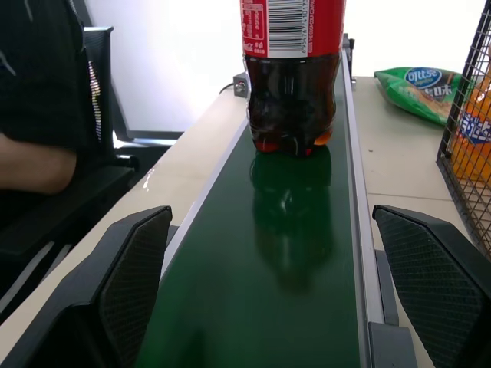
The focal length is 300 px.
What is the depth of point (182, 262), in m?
0.14
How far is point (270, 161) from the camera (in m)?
0.21
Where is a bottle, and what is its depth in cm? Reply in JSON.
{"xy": [292, 36], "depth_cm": 17.1}
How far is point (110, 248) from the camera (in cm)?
6.8
